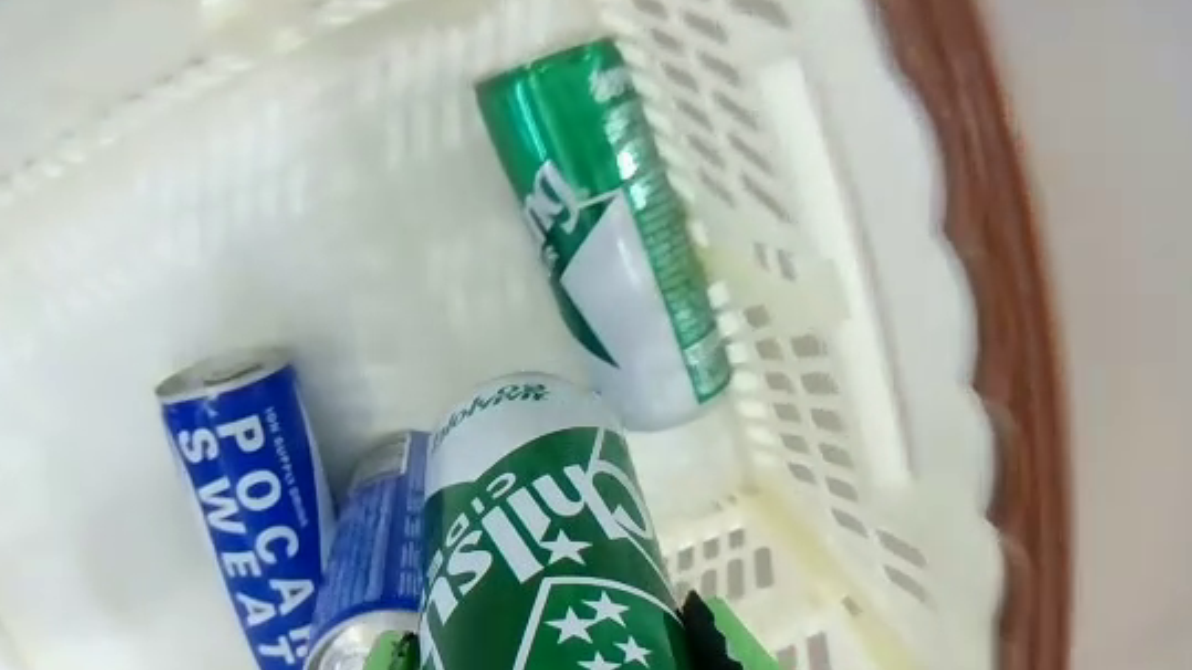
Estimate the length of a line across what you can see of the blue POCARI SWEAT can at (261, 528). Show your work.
True size ≈ 4.6 cm
Opposite edges: (210, 542), (329, 510)
Size in the image = √((329 − 210)² + (542 − 510)²) = 123 px
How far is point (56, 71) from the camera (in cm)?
14.5
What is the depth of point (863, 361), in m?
0.177
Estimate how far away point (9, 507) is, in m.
0.315
